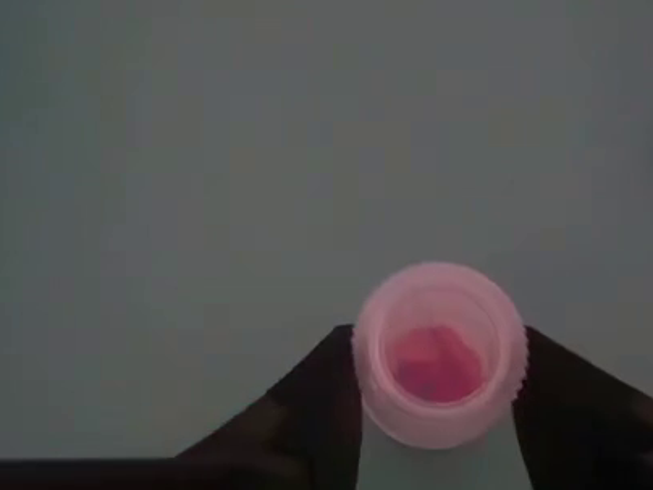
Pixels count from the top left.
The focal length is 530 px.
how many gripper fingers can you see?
two
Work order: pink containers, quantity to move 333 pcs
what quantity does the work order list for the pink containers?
The work order lists 333 pcs.
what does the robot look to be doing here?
gripping a round container
how about the point at column 437, row 354, is it farther than 1.9 in from the camera
yes
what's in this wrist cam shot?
A dark two-fingered gripper is holding a round, translucent pinkish container with something red inside, against a plain grey background.
